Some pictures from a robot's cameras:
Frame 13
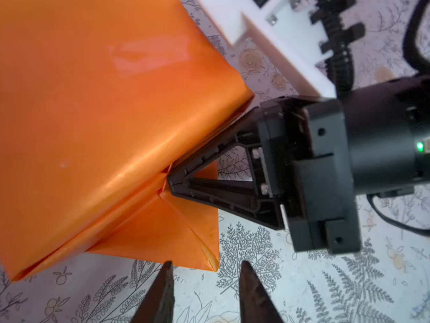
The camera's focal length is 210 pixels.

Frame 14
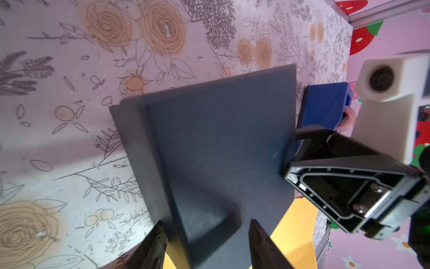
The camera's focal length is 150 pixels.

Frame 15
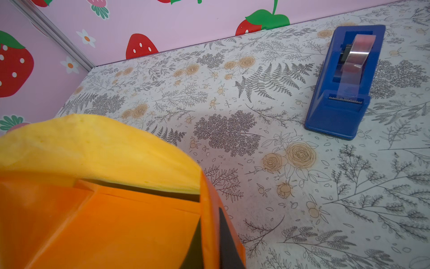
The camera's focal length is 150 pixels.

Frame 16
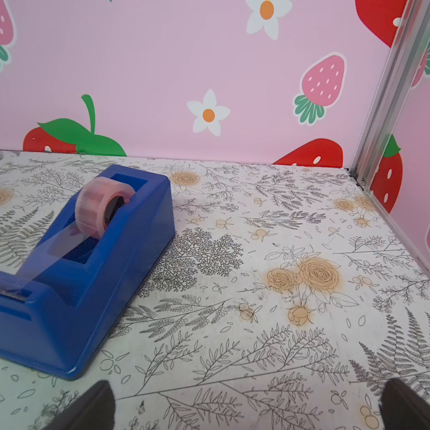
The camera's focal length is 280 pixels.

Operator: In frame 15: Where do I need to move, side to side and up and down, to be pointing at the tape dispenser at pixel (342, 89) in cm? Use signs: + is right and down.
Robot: (16.1, -4.8)
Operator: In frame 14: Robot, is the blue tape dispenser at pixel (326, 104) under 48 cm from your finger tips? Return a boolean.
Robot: true
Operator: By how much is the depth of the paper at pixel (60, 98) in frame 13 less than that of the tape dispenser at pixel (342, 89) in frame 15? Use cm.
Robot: 8.5
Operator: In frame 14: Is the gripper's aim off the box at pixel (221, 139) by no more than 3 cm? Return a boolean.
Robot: false
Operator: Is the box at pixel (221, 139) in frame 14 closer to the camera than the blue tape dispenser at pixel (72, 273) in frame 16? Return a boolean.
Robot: true
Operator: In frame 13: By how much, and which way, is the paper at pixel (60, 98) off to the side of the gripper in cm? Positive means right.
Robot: -6.7
